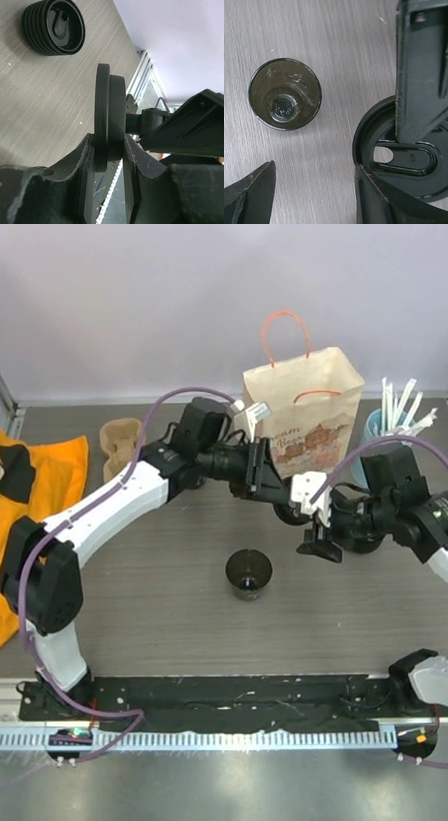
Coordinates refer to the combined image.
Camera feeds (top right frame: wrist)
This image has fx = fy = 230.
the open cup @ [285, 94] side-to-side offset from the jaws	left 5.2cm
the open cup @ [285, 94] along-axis offset from the gripper tips	21.5cm
